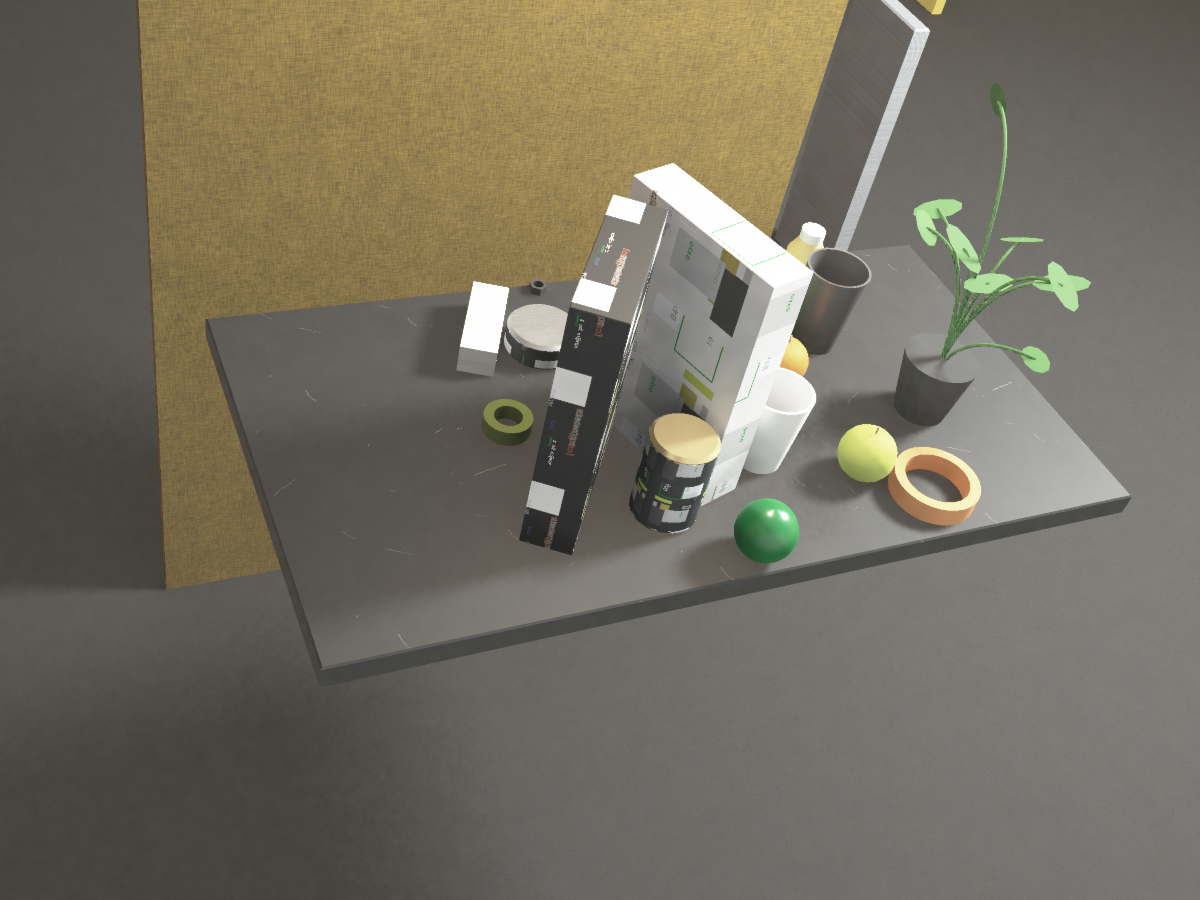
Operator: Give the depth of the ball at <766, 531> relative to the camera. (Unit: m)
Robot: approx. 1.37 m
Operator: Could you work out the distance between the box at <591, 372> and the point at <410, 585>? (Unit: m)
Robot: approx. 0.28 m
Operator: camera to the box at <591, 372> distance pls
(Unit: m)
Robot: approx. 1.21 m
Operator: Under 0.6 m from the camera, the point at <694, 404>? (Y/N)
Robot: N
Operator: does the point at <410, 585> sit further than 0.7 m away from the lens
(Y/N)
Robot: Y
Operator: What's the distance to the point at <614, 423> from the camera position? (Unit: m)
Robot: approx. 1.52 m
